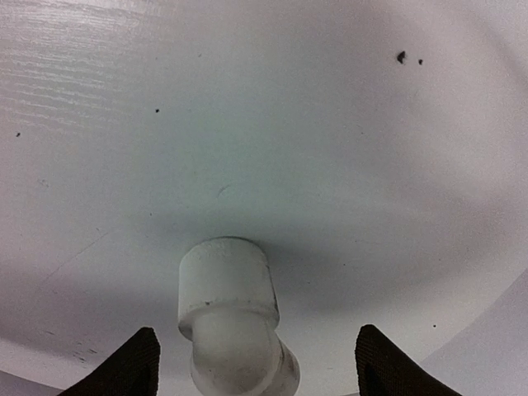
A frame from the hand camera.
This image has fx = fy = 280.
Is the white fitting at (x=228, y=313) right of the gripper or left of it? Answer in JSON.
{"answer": "left"}

